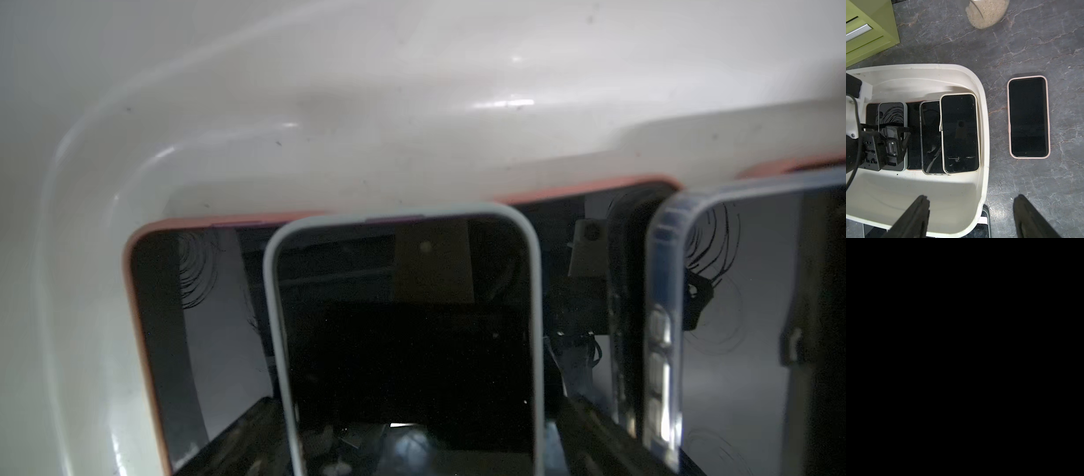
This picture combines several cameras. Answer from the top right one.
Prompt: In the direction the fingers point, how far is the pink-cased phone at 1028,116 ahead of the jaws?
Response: 192 mm

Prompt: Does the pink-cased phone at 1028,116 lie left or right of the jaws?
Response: Right

